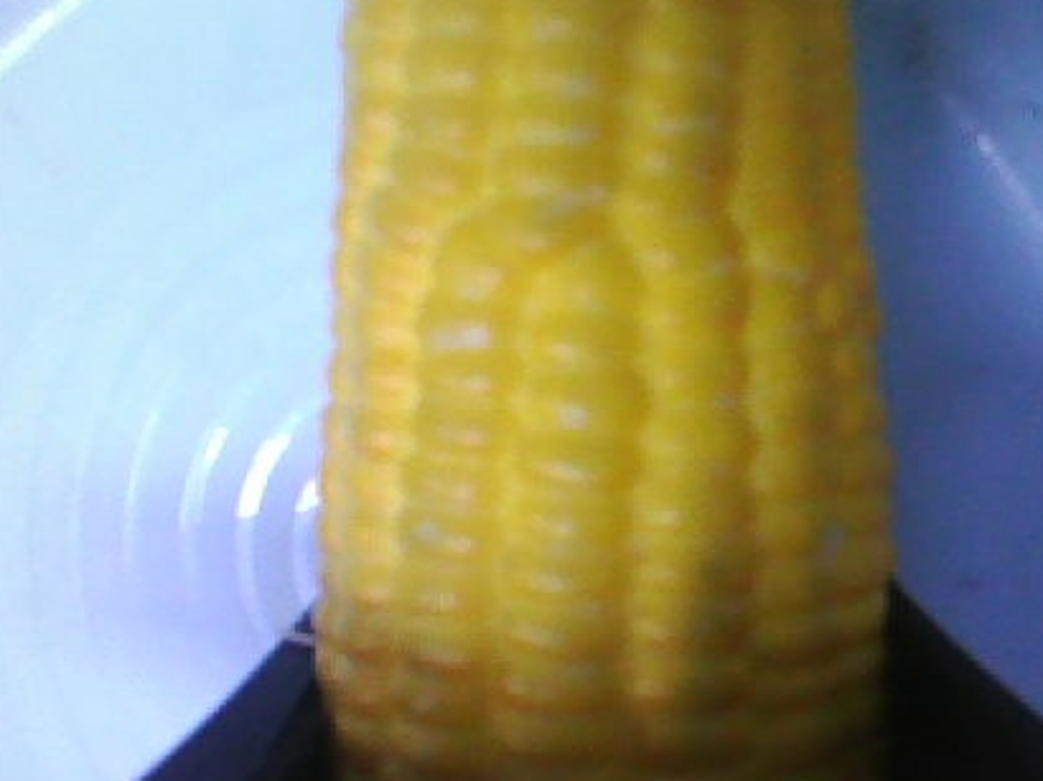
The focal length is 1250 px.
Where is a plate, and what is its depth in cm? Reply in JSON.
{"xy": [59, 44], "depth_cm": 14.2}
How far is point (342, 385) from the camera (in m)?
0.09
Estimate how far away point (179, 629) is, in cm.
14.8
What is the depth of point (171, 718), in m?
0.15
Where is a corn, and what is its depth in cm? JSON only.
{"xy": [606, 545], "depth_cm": 8.4}
